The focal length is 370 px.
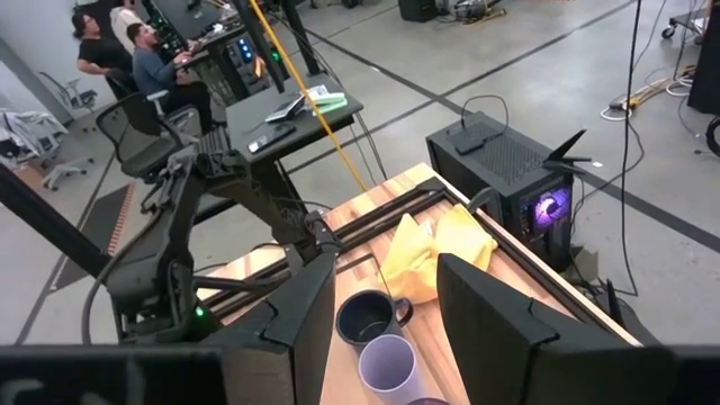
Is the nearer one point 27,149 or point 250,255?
point 250,255

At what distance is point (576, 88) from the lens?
2.72 metres

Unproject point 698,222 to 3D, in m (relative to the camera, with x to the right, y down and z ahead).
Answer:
(1.499, 0.071, 1.596)

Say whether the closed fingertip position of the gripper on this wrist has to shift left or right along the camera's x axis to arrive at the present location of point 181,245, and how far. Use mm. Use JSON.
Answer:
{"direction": "left", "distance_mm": 206}

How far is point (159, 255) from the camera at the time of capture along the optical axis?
37.6 centimetres

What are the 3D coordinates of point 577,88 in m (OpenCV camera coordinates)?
(1.650, -0.878, 2.715)

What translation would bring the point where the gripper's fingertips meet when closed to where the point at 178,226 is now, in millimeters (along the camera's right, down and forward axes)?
(-214, 5, 309)

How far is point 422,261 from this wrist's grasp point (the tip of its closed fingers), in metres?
0.62

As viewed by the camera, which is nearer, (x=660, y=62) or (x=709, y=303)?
(x=709, y=303)

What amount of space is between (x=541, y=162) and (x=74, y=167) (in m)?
5.61

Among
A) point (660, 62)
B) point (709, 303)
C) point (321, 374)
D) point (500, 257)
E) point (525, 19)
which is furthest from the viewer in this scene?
point (525, 19)

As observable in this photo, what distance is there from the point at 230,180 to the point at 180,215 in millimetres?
161

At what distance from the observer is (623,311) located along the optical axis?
2.981 feet

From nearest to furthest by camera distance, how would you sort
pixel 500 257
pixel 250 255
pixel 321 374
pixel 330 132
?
1. pixel 321 374
2. pixel 500 257
3. pixel 250 255
4. pixel 330 132

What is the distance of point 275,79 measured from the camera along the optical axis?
1056 mm

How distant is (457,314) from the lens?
0.09 metres

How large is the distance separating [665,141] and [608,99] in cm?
60.0

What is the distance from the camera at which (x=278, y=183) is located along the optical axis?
1.28 meters

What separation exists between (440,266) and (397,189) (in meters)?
0.93

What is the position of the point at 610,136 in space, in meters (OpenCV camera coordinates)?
(1.536, -0.420, 2.201)

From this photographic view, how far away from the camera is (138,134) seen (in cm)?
299.8

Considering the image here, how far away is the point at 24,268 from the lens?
3.18 meters

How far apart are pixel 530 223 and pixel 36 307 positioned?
131.24 inches

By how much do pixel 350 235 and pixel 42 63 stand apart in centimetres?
669.0

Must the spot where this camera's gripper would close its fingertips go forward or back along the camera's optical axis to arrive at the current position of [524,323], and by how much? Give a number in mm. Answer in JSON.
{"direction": "back", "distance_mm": 43}

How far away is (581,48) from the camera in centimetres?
316.3

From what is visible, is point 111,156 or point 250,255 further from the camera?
point 111,156
